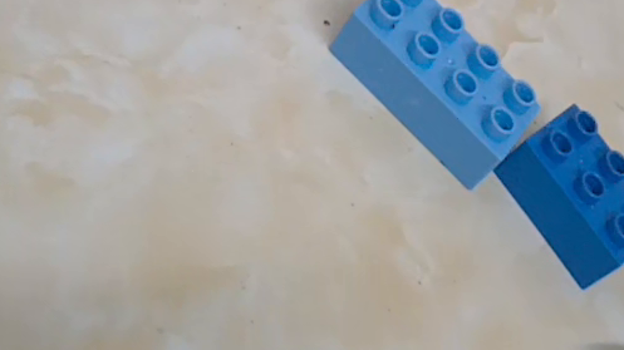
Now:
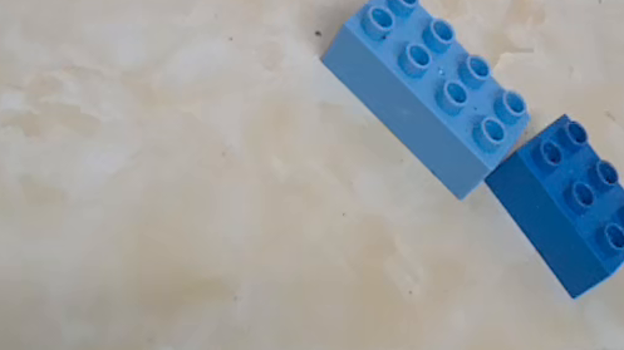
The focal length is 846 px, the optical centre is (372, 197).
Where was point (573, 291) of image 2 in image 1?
[582, 282]
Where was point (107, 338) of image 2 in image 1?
[116, 327]
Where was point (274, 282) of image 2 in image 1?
[283, 272]
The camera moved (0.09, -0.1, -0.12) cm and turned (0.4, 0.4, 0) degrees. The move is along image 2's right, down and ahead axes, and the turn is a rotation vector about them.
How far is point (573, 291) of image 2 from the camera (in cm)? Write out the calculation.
Match in image 1: (582, 282)
Lens distortion: small
Without the rotation = (582, 282) rotated by (-0.4, -0.4, 0) degrees = (576, 288)
Shift in x = 576 - 573 = 3 px, too small to triangulate
Depth ≈ 27.3 cm
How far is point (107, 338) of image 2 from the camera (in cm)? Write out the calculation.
Match in image 1: (116, 327)
Lens distortion: small, but non-square pixels can throw off triangulation
Depth ≈ 20.0 cm
